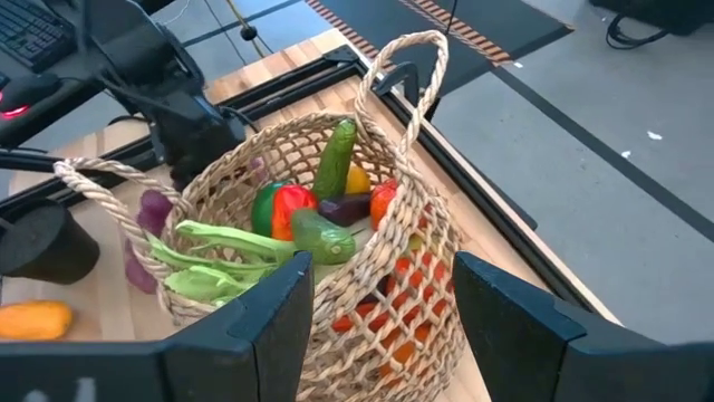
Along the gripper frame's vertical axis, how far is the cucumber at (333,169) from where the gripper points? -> Down by 6.0 centimeters.
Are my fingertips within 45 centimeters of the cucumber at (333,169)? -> Yes.
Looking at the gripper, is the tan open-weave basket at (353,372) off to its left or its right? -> left
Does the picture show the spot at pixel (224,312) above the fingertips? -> No.
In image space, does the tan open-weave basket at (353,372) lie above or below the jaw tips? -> Below.
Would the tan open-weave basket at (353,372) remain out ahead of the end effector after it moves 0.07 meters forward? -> Yes.
